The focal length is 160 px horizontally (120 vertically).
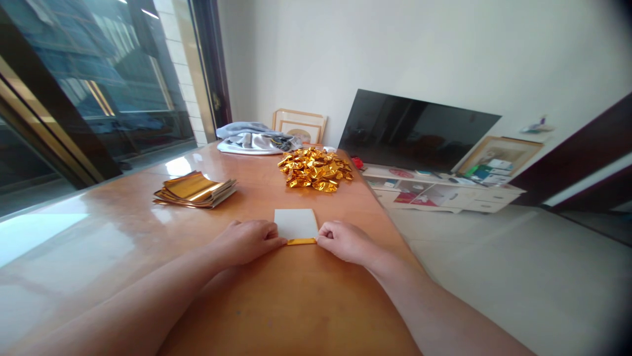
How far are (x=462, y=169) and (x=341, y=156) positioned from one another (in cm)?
164.7

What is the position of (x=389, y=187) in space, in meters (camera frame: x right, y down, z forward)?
(0.732, 0.067, 1.600)

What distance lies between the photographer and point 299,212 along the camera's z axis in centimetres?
42.3

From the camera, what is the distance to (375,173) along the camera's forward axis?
59.15 inches

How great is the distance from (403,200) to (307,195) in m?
1.540

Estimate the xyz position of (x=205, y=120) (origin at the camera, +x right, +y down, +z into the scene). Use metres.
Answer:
(-0.861, -0.638, 1.212)

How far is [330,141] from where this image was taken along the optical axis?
149.5 cm

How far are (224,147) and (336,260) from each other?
2.729 ft

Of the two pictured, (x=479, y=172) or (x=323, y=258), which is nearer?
(x=323, y=258)

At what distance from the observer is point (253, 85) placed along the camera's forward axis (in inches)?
51.06

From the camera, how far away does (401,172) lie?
161.2 cm

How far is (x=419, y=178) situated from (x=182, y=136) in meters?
2.335

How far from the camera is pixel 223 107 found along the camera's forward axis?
46.49 inches

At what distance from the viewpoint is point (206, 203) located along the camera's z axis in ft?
1.263

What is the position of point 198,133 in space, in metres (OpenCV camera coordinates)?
(-1.029, -0.563, 1.361)

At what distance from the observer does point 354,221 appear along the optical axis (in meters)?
0.421

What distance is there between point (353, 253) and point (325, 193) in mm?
326

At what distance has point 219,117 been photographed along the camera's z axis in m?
1.202

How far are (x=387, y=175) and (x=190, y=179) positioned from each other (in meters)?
1.495
